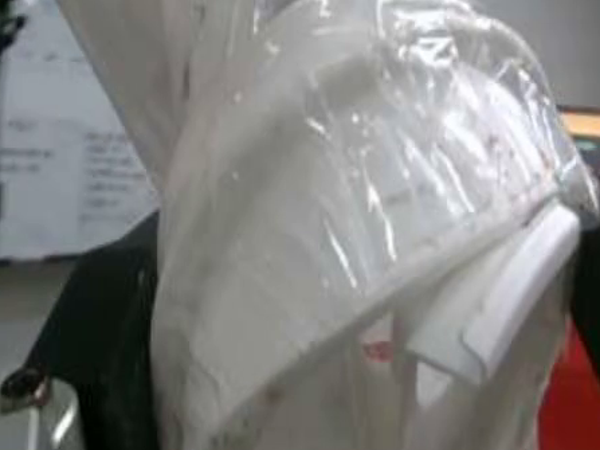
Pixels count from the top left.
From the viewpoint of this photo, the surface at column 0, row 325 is 2.50 meters away.
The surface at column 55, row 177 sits 2.38 meters from the camera.
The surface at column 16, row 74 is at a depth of 2.25 meters.
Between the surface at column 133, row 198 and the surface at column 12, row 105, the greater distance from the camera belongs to the surface at column 133, row 198.
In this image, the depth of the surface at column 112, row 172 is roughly 2.53 meters.
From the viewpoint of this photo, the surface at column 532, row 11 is 4.68 meters away.
